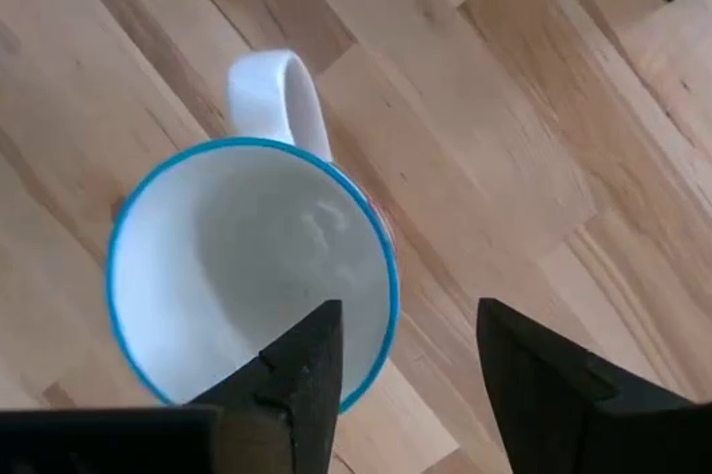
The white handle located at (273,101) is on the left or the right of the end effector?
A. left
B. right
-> A
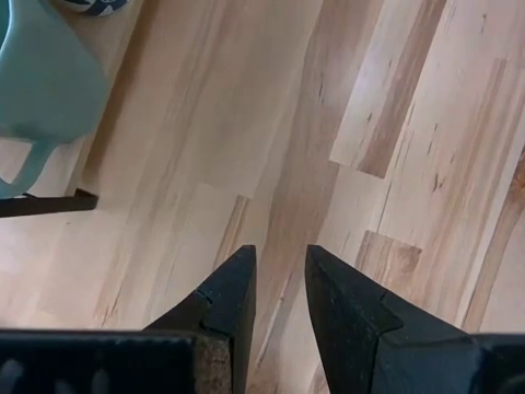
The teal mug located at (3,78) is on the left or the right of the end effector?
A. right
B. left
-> B
